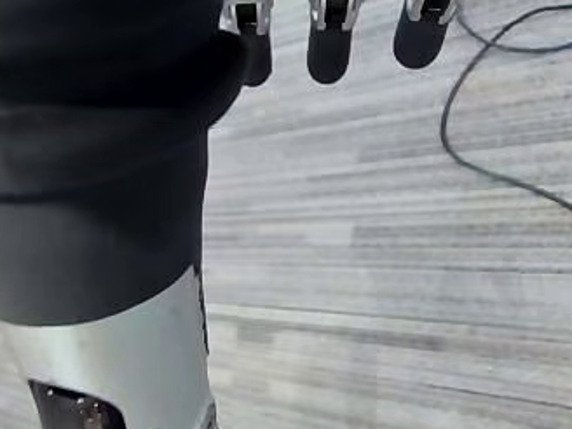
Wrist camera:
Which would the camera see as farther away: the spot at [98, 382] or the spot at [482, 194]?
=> The spot at [482, 194].
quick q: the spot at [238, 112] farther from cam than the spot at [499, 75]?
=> Yes.
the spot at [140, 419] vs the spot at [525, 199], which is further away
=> The spot at [525, 199] is more distant.
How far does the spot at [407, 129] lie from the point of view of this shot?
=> 77.5 centimeters.
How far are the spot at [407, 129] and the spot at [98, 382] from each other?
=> About 75.1 centimeters, straight-line.
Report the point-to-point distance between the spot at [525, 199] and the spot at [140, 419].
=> Straight line: 67.7 centimeters.
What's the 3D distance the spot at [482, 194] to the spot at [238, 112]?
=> 45.5 centimeters
